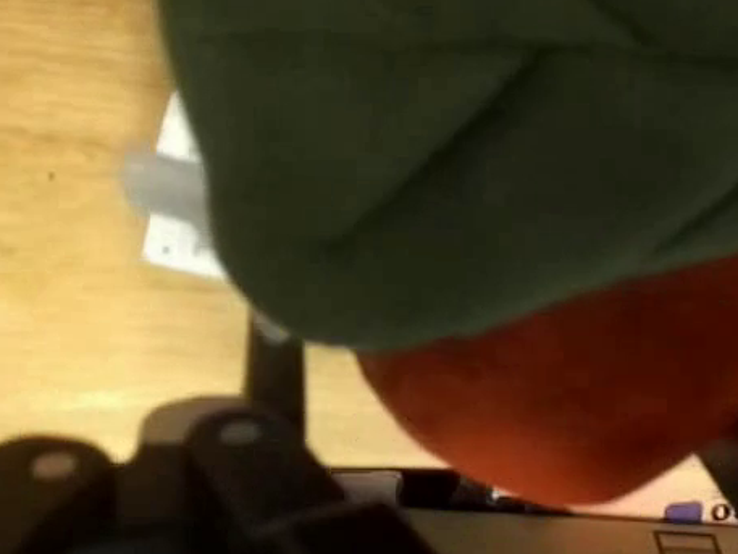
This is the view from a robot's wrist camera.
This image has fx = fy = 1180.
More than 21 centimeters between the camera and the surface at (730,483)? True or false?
False
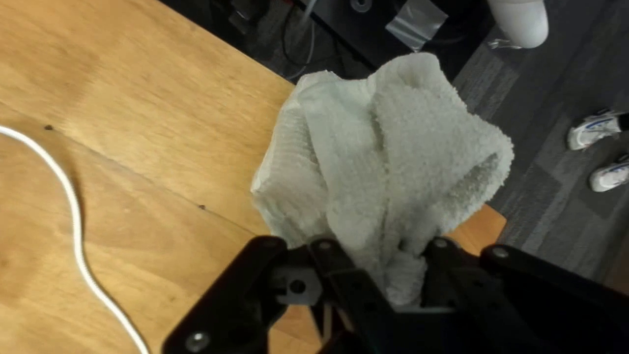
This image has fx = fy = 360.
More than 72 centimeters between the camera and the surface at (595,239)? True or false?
True
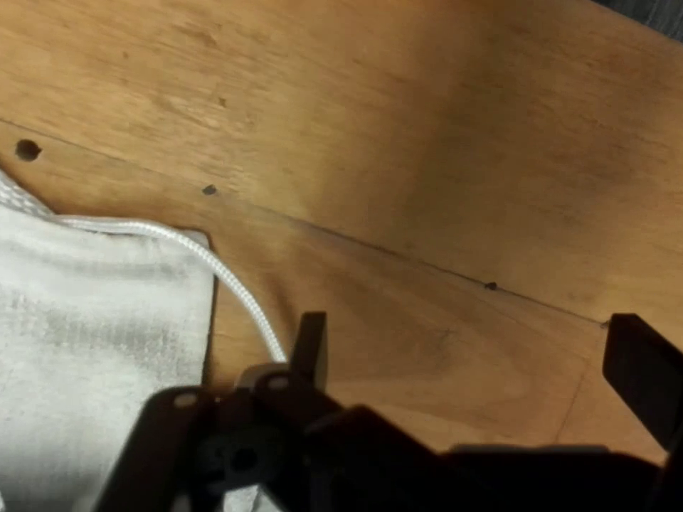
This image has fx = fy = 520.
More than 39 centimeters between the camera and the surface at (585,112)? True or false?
False
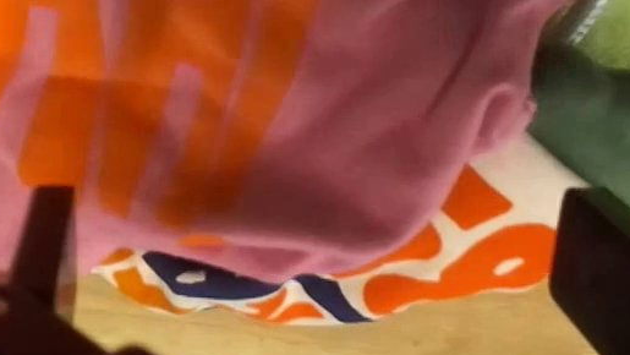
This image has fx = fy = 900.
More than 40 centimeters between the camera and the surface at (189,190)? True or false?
False
